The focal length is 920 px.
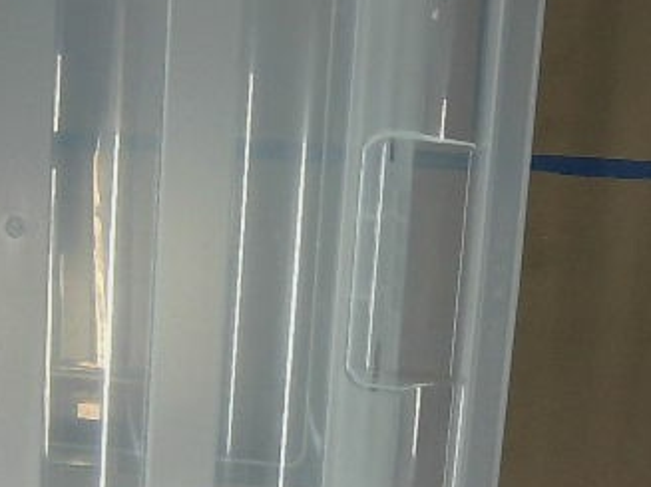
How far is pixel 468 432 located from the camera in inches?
13.12

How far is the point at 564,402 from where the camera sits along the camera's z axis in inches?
19.44

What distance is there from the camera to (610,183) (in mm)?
468

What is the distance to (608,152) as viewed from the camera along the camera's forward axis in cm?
46.6

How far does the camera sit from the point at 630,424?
0.49 metres

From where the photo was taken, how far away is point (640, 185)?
0.47m

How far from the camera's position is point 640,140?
1.515 feet
